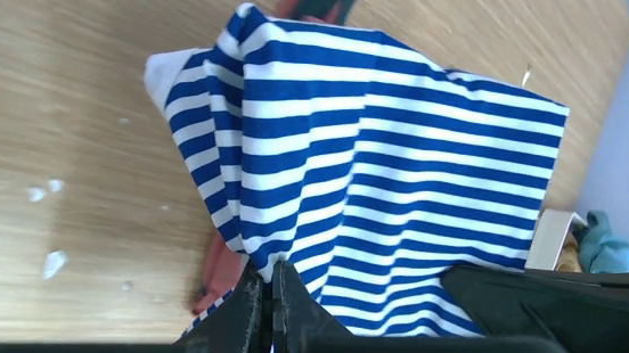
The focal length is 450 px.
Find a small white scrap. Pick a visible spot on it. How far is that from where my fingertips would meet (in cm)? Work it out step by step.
Where the fingertips would meet: pixel (271, 267), depth ≈ 14.9 cm
Small white scrap: pixel (56, 260), depth ≈ 25.0 cm
Ahead = object depth - fingertip depth = 25.0 - 14.9 = 10.1 cm
Right of the fingertips ≈ -12.3 cm
Down from the fingertips ≈ 0.9 cm
Distance = √(ahead² + right² + down²) = √(10.1² + (-12.3)² + 0.9²) = 15.9 cm
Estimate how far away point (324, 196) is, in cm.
17.1
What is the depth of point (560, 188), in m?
0.67
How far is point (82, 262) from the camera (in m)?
0.26
